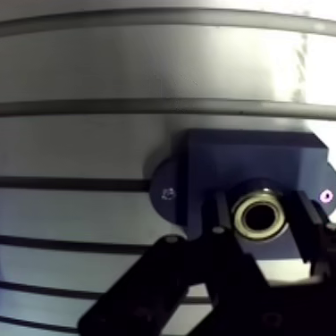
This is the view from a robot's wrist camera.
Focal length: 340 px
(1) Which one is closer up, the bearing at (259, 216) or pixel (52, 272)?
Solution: The bearing at (259, 216).
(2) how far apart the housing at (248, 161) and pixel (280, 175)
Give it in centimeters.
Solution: Approx. 2.0 cm.
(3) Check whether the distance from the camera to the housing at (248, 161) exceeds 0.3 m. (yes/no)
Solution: No.
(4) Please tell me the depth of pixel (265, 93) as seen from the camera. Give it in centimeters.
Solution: Approx. 18.0 cm.
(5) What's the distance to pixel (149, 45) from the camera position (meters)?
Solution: Approx. 0.174 m.
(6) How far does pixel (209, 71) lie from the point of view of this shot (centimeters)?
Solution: Approx. 17.8 cm.
